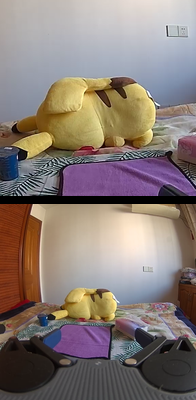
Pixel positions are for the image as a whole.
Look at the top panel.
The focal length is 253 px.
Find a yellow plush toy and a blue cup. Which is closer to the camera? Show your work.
Yellow plush toy: pixel (97, 117), depth ≈ 74.3 cm
Blue cup: pixel (6, 163), depth ≈ 53.5 cm
Compare the depths: 53.5 < 74.3
Closer to the camera: blue cup
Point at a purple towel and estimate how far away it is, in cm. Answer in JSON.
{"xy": [120, 192], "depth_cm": 47.5}
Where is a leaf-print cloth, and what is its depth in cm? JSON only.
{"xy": [29, 189], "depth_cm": 51.6}
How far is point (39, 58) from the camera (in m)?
1.66
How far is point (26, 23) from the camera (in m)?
1.58
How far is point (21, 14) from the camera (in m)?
1.56
